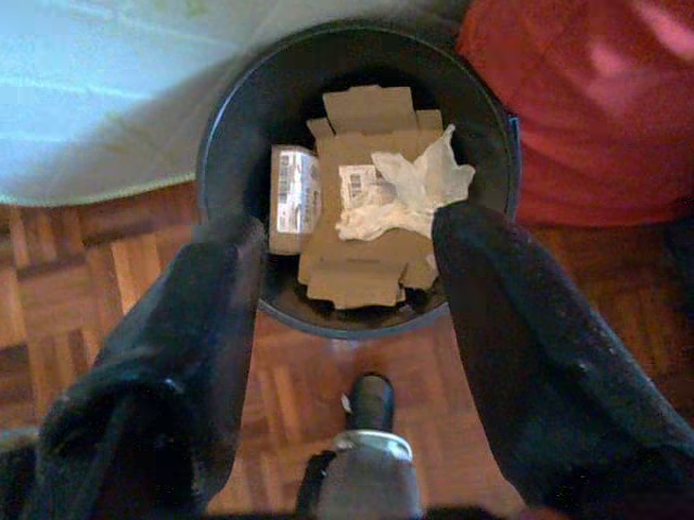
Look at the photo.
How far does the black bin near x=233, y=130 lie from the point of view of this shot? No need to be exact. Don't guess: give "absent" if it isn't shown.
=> 43 cm
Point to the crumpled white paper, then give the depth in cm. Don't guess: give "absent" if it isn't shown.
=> x=407, y=195, 49 cm
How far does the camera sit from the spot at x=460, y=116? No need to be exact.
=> 43 cm
